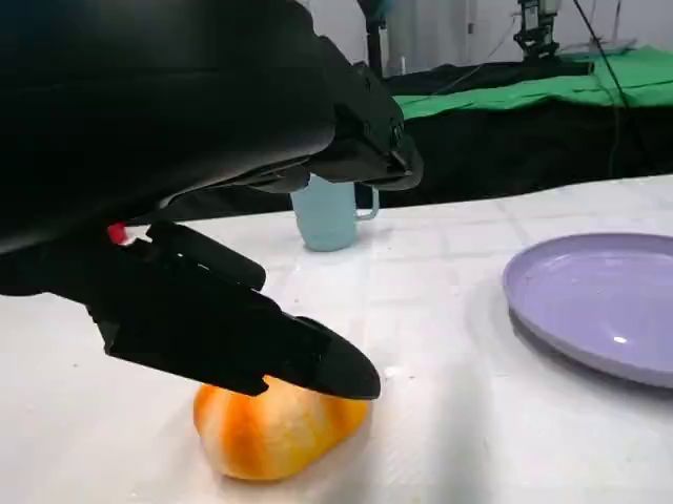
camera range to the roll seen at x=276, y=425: 8.6 inches
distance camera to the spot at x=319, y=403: 9.1 inches
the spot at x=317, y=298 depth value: 15.8 inches
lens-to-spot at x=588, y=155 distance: 31.6 inches
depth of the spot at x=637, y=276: 13.7 inches
